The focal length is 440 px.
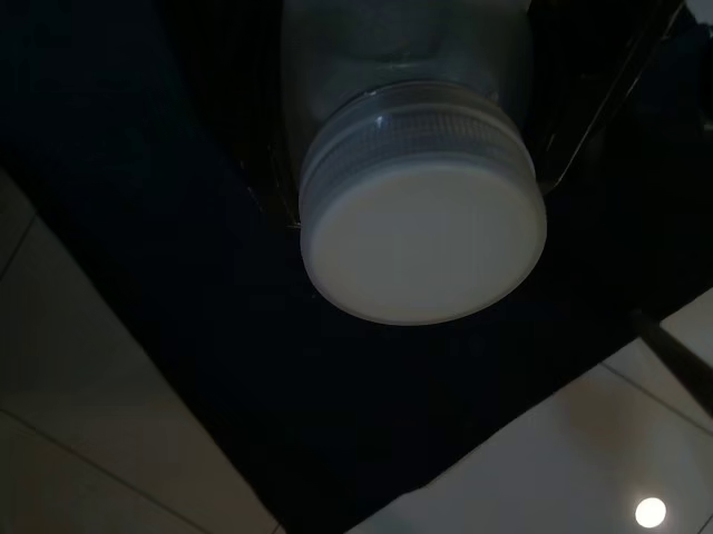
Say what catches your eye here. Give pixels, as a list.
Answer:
- white-capped bottle [420, 227]

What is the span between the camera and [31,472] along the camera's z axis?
31.95 inches

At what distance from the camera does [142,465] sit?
78.1 cm

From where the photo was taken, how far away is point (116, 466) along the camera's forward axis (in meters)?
0.79

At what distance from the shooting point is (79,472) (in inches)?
31.61

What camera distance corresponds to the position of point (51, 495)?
810mm
